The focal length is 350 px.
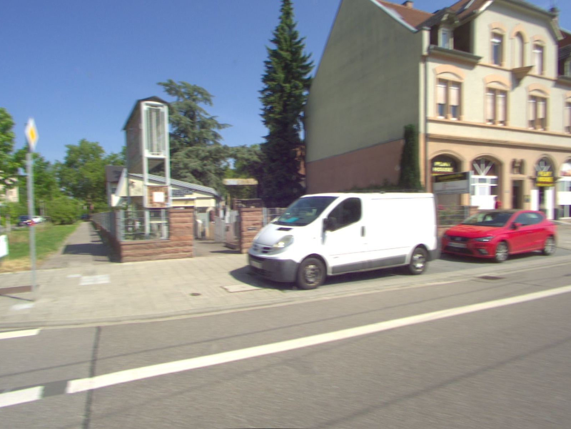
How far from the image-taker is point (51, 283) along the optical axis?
667 centimetres

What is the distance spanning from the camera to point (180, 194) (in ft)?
82.6

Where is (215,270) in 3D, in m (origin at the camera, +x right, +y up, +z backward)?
(-1.71, -1.31, -8.39)

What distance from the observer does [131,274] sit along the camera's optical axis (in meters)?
7.81

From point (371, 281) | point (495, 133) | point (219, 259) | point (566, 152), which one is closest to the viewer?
point (371, 281)

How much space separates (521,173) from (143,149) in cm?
2325

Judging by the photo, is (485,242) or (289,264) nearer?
(289,264)

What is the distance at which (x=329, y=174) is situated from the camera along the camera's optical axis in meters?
27.0

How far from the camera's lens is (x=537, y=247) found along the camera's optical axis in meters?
11.2

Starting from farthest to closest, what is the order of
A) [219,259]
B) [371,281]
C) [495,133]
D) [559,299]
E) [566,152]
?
[566,152] > [495,133] > [219,259] > [371,281] > [559,299]

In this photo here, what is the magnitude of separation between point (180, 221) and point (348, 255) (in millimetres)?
5204

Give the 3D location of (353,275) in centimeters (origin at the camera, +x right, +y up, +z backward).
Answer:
(162, -140, -846)

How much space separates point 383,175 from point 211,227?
37.3 ft

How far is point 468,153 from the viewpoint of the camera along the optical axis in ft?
68.2

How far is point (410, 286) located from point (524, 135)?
20833 millimetres

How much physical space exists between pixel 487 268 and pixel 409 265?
2467 mm

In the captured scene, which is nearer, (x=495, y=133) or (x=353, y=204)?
(x=353, y=204)

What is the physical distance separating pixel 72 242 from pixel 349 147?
1787 centimetres

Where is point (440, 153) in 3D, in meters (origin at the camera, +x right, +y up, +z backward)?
(8.47, 3.22, -19.79)

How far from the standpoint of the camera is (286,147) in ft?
98.0

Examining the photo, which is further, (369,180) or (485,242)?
(369,180)

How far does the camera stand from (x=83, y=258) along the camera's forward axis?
954 cm

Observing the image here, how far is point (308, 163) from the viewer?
29.8m
